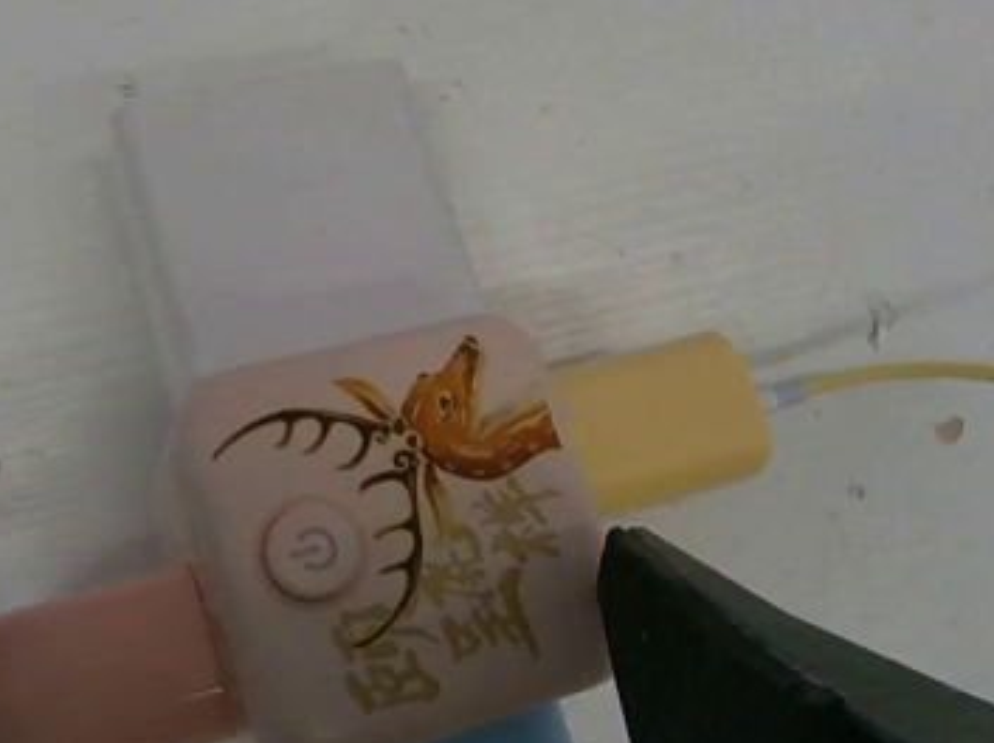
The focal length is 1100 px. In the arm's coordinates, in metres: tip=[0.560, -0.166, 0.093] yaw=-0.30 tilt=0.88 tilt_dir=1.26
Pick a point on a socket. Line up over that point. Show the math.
Socket: pixel (384, 553)
Spot straight below the gripper: (284, 544)
Error right in the image ≈ 0.014 m
Error up in the image ≈ -0.001 m
Image right, in the arm's axes = (cos(yaw), sin(yaw)) = (cos(-0.30), sin(-0.30)) = (0.955, -0.296)
Image up, in the arm's axes = (-sin(yaw), cos(yaw)) = (0.296, 0.955)
Move = error right * image right + error up * image up = 0.014 * (0.955, -0.296) + (-0.001) * (0.296, 0.955) = (0.013, -0.005) m
Target = tip + move = (0.560, -0.166) + (0.013, -0.005) = (0.573, -0.171) m
Distance to move = sqrt(0.013^2 + (-0.005)^2) = 0.014 m
Lined up before moving (within 0.02 m)? 0.014 < 0.02, so yes
